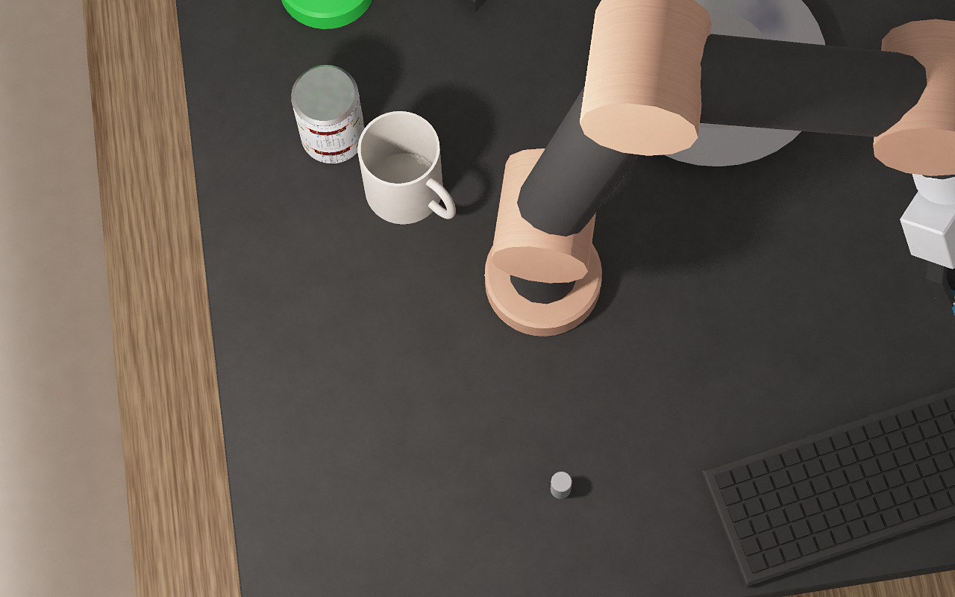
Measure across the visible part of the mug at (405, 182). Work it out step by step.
Actual span ≈ 13.0 cm
Opposite edges: (388, 112), (415, 222)
Span in pixels = √((415 − 388)² + (222 − 112)²) = 113 px
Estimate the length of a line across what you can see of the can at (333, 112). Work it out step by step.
Actual span ≈ 7.1 cm
Opposite edges: (297, 122), (360, 106)
Span in pixels = √((360 − 297)² + (122 − 106)²) = 65 px
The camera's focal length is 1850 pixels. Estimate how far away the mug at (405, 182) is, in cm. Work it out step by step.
Distance from the camera = focal length × actual span ÷ span in pixels = 1850 × 13.0 ÷ 113 = 212.8 cm
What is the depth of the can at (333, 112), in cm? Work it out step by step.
Distance from the camera = focal length × actual span ÷ span in pixels = 1850 × 7.1 ÷ 65 = 202.1 cm
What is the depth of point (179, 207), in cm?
303.6
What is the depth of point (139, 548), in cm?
284.6
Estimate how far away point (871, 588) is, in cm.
280.9
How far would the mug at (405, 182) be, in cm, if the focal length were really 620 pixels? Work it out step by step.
Distance from the camera = focal length × actual span ÷ span in pixels = 620 × 13.0 ÷ 113 = 71.3 cm
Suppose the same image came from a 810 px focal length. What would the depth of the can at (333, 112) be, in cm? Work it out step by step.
Distance from the camera = focal length × actual span ÷ span in pixels = 810 × 7.1 ÷ 65 = 88.5 cm
